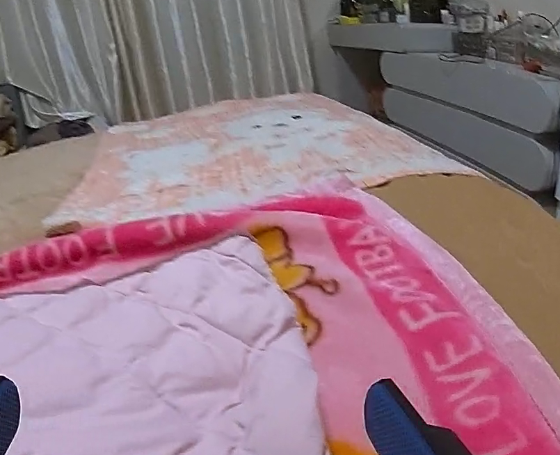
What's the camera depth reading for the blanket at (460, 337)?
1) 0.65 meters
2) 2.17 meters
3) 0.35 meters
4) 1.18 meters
3

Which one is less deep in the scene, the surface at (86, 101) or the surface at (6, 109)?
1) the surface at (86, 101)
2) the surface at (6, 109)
2

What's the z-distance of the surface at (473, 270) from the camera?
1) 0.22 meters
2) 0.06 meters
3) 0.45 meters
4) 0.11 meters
3

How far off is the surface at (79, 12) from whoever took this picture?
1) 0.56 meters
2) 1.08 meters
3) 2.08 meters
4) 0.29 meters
3

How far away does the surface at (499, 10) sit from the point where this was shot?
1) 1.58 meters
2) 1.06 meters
1

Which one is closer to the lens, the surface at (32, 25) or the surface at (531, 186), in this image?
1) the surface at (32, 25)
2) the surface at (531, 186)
2

